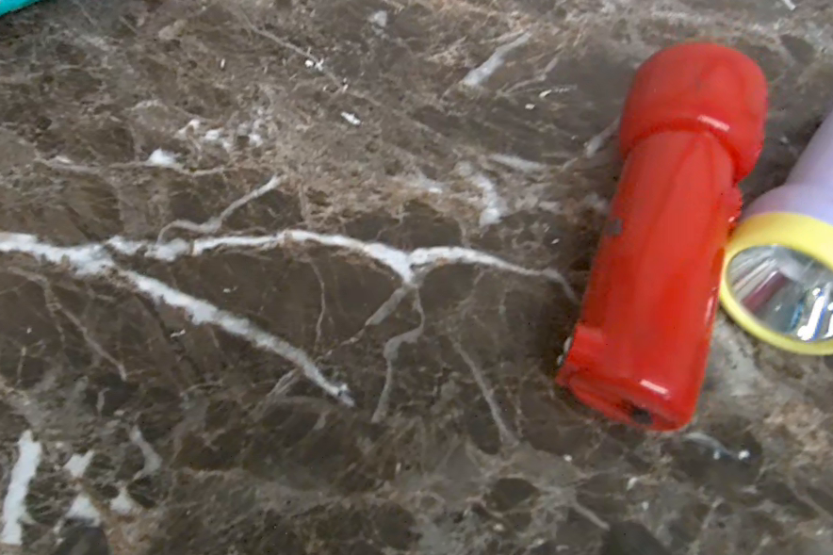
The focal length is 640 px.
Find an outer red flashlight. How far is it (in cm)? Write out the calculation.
Position in the image: (693, 121)
Edge pixels: (618, 420), (714, 44)
Apparent size = sqrt((714 - 618)^2 + (420 - 44)^2) = 388 px
True size ≈ 12.3 cm
Distance = focal length * true size / apparent size = 640 * 12.3 / 388 = 20.3 cm
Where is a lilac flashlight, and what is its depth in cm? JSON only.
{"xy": [811, 246], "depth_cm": 18.7}
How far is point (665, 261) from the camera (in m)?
0.189
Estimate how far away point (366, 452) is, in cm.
18.5
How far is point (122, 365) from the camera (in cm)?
18.7
